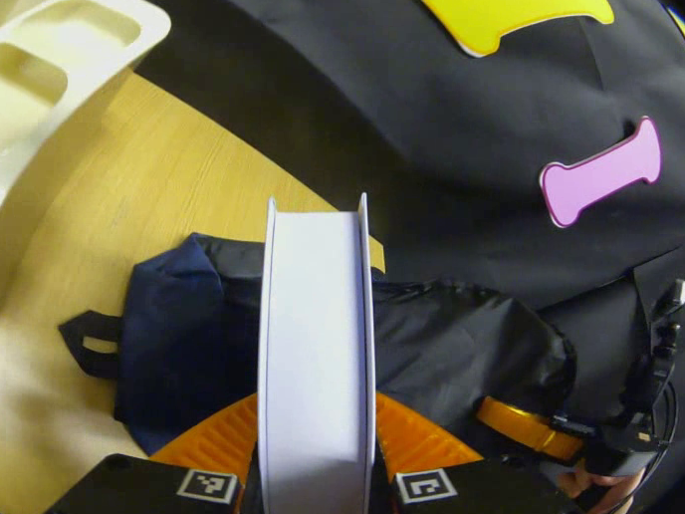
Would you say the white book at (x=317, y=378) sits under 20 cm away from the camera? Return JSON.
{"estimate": true}
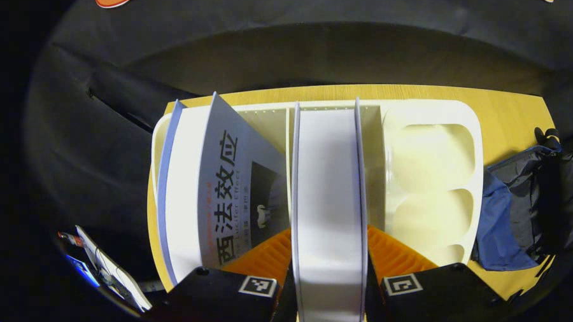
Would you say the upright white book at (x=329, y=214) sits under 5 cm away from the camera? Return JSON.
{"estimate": false}
